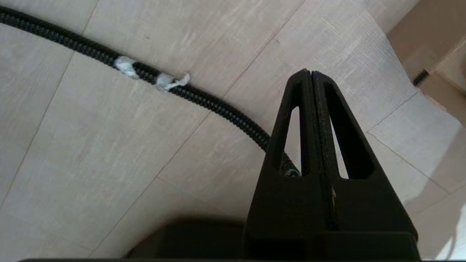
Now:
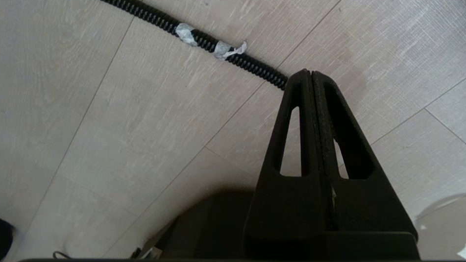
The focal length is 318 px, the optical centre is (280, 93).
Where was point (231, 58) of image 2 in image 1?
[174, 90]
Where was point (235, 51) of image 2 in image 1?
[178, 82]
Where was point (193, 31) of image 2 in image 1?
[135, 64]
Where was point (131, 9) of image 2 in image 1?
[69, 43]
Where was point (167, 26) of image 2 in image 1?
[107, 60]
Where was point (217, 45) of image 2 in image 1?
[159, 77]
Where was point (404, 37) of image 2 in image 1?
[341, 66]
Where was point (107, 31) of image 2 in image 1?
[47, 65]
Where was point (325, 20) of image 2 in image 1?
[265, 51]
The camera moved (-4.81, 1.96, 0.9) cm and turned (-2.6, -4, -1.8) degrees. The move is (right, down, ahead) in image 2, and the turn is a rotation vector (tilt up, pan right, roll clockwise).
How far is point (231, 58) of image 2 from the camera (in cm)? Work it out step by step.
Match in image 1: (174, 90)
Lens distortion: small
Without the rotation = (174, 90) rotated by (2.6, 4, 1.8) degrees = (198, 73)
Disparity in x = 198 − 231 = -33 px
Pixels from centre = 198 − 280 = -82 px
Depth = (focal length × move right − pixels from centre × move ahead) / disparity = (318 × (-4.81) − (-82) × 0.9) / (-33) = (-1529.58 − (-73.8)) / (-33) = -1455.78 / (-33) = 44.1 cm
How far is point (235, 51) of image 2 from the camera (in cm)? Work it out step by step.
Match in image 1: (178, 82)
Lens distortion: small
Without the rotation = (178, 82) rotated by (2.6, 4, 1.8) degrees = (202, 65)
Disparity in x = 202 − 235 = -33 px
Pixels from centre = 202 − 280 = -78 px
Depth = (focal length × move right − pixels from centre × move ahead) / disparity = (318 × (-4.81) − (-78) × 0.9) / (-33) = (-1529.58 − (-70.2)) / (-33) = -1459.38 / (-33) = 44.2 cm
